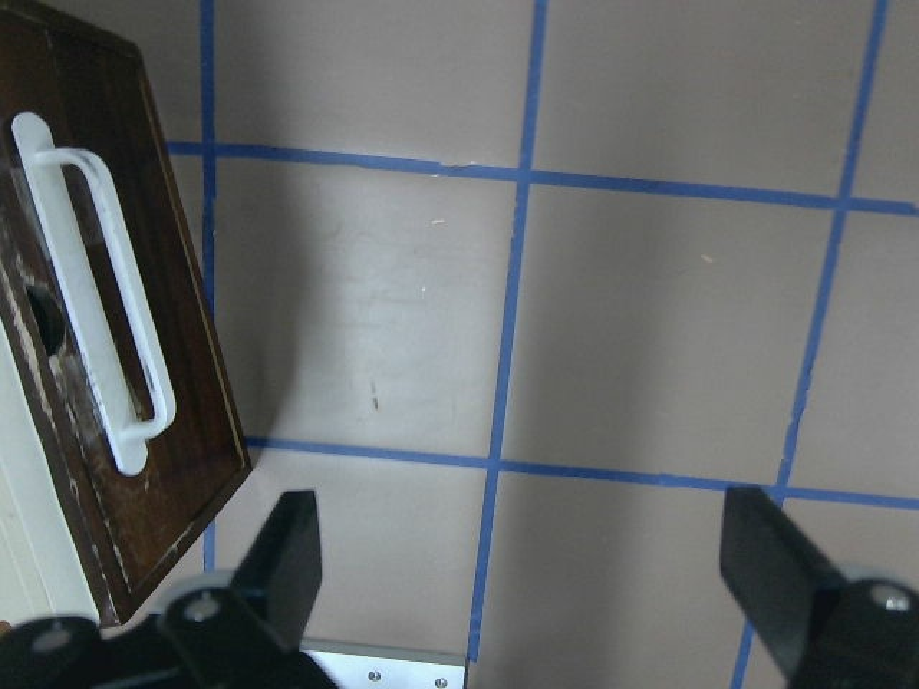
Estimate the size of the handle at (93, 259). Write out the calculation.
Physical span ≈ 16.1 cm
Opposite edges: (60, 148), (148, 439)
Apparent span = sqrt((148 - 60)^2 + (439 - 148)^2) = 304 px
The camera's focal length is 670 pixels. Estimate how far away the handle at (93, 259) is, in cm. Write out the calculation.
Distance from the camera = focal length * physical span / apparent span = 670 * 16.1 / 304 = 35.5 cm
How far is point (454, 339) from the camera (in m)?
0.528
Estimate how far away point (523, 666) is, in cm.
59.9
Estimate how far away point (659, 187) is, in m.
0.496
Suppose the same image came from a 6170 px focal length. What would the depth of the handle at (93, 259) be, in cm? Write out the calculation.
Distance from the camera = focal length * physical span / apparent span = 6170 * 16.1 / 304 = 326.8 cm
